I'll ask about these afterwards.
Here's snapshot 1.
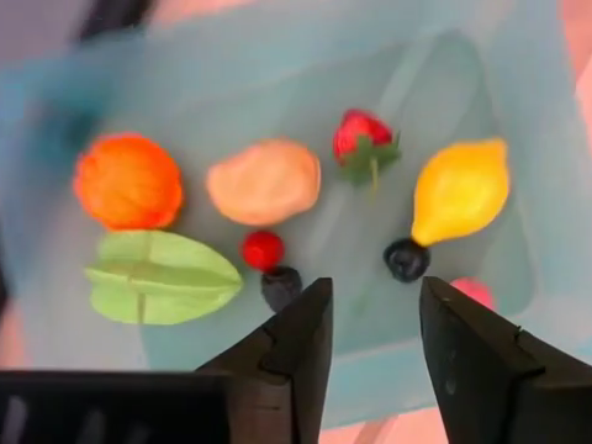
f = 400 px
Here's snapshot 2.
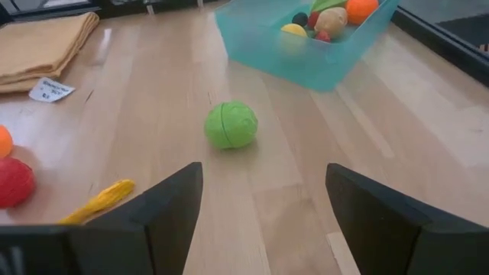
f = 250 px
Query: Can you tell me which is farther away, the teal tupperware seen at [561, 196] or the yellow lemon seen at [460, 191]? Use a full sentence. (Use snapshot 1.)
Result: Between the yellow lemon seen at [460, 191] and the teal tupperware seen at [561, 196], the one that lies farther from the camera is the teal tupperware.
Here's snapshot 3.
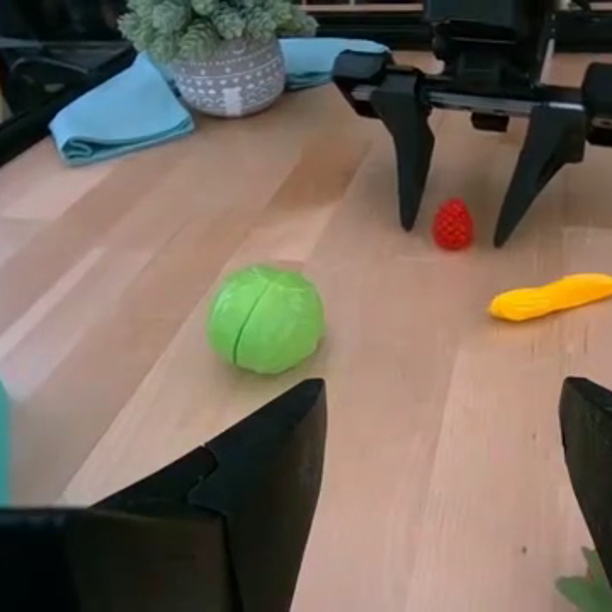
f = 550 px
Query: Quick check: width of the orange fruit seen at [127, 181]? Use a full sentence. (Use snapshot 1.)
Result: To fit around the orange fruit seen at [127, 181], the fingers should spread 53 mm.
